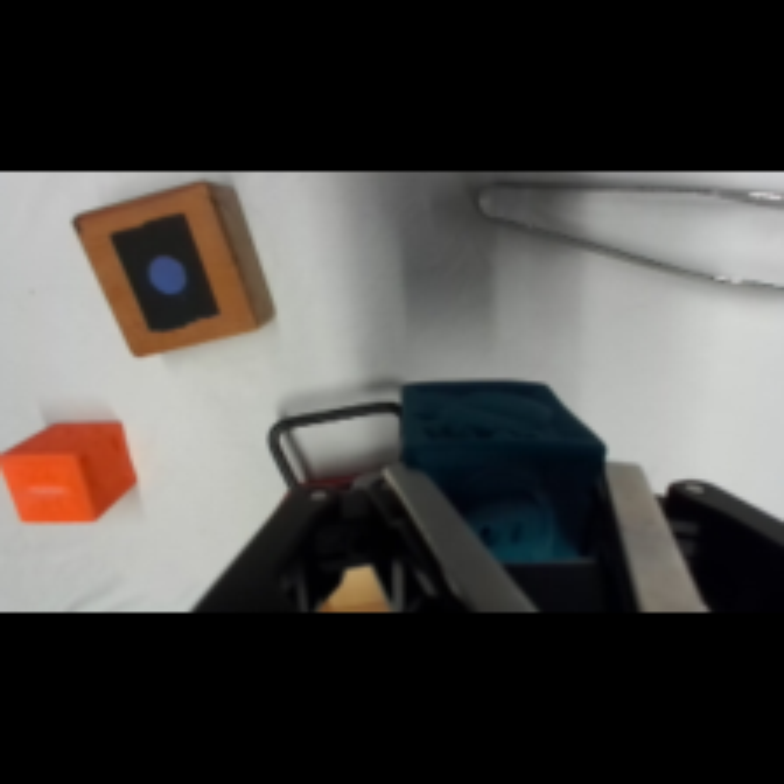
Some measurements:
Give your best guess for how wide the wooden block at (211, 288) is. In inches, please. 3.6 in
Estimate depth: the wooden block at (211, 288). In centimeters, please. 25.7 cm
